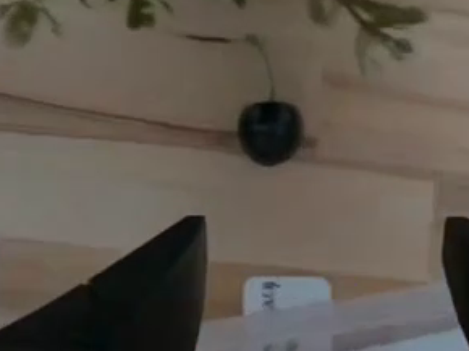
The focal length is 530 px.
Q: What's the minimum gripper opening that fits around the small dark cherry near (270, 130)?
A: 2.5 centimetres
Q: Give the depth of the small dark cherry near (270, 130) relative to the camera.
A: 20.2 centimetres
